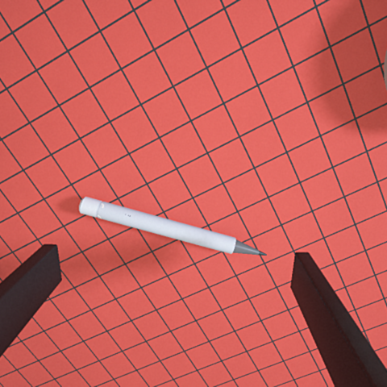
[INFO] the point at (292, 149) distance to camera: 5.3 inches
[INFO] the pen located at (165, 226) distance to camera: 5.5 inches
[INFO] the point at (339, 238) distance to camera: 5.8 inches
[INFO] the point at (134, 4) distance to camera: 4.7 inches
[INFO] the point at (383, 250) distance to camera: 5.8 inches
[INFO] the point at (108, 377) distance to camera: 7.1 inches
